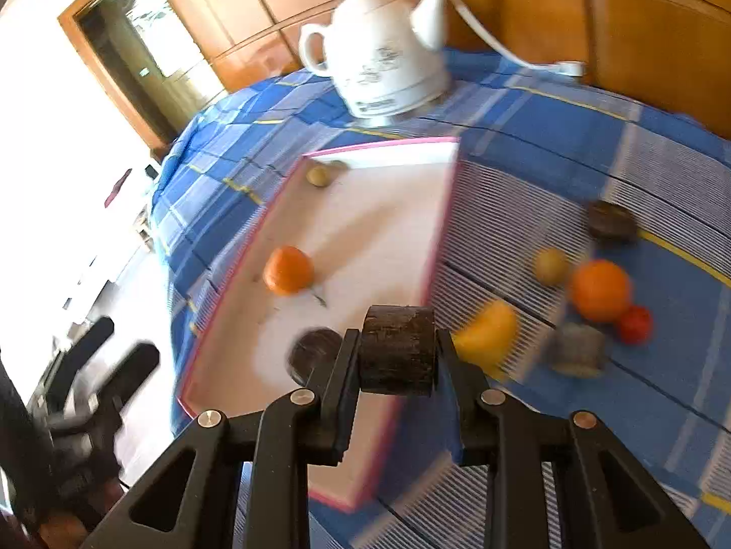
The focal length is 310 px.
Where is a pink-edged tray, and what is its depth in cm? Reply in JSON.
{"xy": [438, 226], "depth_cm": 21.8}
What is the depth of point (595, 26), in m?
0.254
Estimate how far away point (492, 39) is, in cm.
30.0
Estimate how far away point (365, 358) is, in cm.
10.4
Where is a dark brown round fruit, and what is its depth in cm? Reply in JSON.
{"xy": [398, 349], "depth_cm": 10.4}
